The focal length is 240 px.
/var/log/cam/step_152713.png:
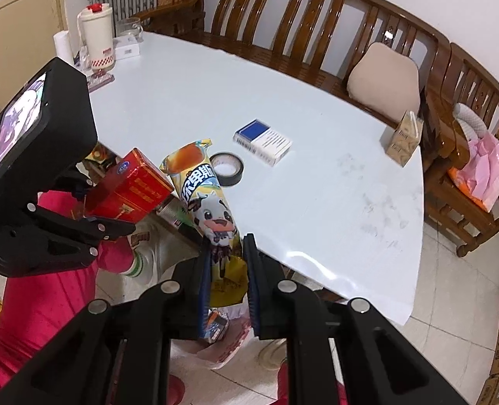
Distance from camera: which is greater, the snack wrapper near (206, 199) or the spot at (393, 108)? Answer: spot at (393, 108)
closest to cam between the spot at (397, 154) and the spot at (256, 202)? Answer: spot at (256, 202)
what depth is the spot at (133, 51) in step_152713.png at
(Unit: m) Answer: 0.53
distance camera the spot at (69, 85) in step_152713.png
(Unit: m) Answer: 0.08
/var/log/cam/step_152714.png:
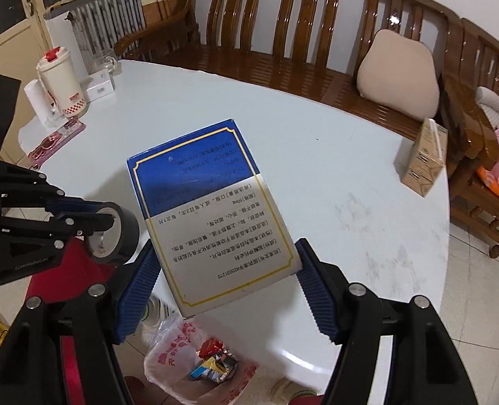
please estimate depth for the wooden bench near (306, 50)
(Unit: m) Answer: 1.05
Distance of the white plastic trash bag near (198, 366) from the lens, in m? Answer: 0.57
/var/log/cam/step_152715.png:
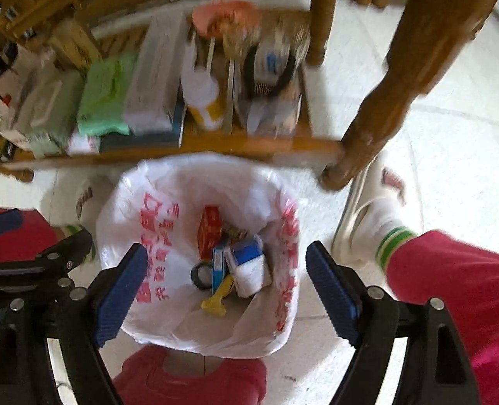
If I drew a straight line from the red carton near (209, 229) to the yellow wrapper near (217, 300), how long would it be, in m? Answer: 0.11
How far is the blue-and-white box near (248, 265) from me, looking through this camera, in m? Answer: 0.33
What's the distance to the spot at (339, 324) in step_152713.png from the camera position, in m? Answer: 0.07
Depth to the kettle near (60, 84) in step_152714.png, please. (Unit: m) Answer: 0.37
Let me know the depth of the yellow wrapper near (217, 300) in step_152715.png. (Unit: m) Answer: 0.34
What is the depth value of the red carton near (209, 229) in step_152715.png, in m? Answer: 0.38
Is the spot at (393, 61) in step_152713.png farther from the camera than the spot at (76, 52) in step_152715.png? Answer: yes
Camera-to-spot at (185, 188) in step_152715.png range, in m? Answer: 0.31
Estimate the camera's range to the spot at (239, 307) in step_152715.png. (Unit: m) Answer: 0.34
